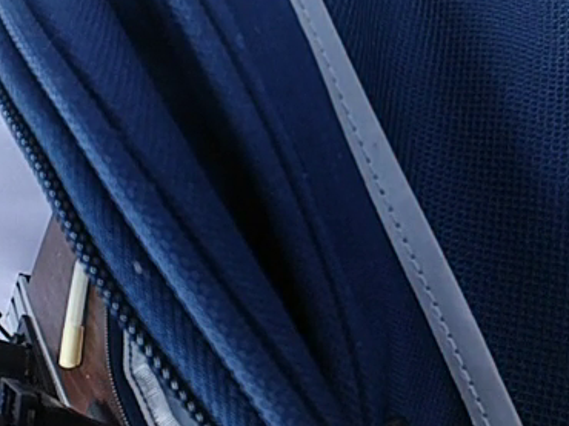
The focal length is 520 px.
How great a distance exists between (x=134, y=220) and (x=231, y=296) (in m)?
0.018

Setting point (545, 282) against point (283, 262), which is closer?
point (283, 262)

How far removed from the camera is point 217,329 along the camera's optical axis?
0.073 metres

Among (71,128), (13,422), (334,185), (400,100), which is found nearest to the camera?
(71,128)

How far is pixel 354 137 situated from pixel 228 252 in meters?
0.053

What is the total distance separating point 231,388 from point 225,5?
6.8 centimetres

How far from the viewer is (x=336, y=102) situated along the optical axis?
0.121 m

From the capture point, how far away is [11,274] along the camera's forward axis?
746mm

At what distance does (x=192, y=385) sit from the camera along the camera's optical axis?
0.245ft

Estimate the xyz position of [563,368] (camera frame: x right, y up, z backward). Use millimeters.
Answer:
(66, -39, -110)

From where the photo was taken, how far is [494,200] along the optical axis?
5.02 inches

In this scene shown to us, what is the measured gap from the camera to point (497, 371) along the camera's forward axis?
11.6 cm

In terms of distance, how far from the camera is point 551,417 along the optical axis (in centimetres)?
10.8

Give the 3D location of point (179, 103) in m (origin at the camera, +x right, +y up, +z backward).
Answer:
(-0.019, 0.019, -0.090)

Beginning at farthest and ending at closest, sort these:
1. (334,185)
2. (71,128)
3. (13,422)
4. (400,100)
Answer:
(13,422) → (400,100) → (334,185) → (71,128)

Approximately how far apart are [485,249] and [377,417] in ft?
0.184

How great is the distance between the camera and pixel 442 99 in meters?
0.138

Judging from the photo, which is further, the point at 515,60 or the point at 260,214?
the point at 515,60

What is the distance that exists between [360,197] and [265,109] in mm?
35

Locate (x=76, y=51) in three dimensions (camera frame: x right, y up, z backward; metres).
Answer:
(-0.034, 0.025, -0.077)

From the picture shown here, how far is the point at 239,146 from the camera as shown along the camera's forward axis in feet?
0.295

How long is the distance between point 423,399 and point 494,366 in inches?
0.75

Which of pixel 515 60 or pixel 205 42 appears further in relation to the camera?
pixel 515 60
